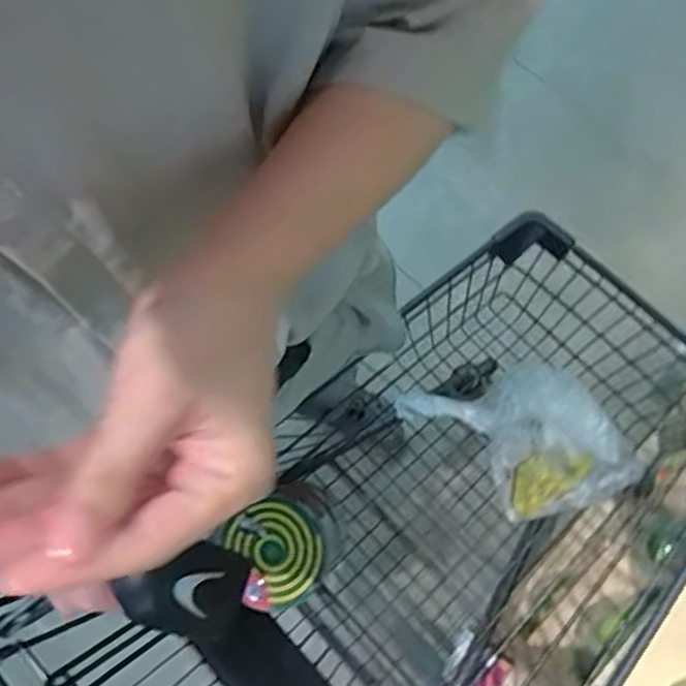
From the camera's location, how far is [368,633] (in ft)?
3.515

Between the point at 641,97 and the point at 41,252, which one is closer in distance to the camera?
the point at 41,252

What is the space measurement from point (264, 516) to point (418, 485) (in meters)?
0.300

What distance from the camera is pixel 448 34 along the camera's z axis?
34.9 cm

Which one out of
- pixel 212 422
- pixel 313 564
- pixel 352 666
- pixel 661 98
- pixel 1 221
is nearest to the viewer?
pixel 212 422

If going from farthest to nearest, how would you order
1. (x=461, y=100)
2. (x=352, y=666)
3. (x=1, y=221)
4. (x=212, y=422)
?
(x=352, y=666), (x=461, y=100), (x=1, y=221), (x=212, y=422)

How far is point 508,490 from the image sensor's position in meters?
1.049

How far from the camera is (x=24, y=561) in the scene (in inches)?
8.47

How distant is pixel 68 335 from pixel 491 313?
0.834 meters

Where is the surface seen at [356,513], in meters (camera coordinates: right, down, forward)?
(0.022, 0.270, 1.089)

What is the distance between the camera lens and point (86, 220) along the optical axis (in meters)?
0.306

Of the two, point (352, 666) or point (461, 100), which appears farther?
point (352, 666)

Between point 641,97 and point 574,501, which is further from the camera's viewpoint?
point 641,97

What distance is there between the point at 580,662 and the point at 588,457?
0.974ft

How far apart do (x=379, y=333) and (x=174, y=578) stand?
0.903ft

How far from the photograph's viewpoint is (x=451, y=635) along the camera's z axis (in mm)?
1039

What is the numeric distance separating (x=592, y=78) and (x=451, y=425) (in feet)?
4.780

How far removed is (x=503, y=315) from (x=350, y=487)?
365mm

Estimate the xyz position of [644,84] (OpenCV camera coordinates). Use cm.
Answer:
(87.2, -75.0, 199.5)

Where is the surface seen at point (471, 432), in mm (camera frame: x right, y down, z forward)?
(200, 139, 1072)

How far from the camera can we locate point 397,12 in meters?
0.343

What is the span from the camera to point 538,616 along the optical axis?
3.428ft

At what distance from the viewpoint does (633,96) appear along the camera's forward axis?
1992 mm
